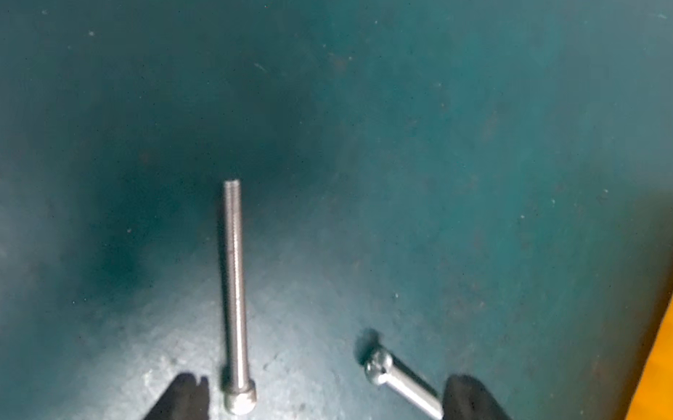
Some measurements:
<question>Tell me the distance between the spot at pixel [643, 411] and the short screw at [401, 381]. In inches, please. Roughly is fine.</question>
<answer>4 in.</answer>
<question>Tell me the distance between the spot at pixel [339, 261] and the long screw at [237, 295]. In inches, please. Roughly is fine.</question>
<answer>1 in.</answer>
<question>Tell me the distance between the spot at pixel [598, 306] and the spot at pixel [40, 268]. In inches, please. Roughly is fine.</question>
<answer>7 in.</answer>
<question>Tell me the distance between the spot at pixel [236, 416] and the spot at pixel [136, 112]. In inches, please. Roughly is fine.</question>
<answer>3 in.</answer>
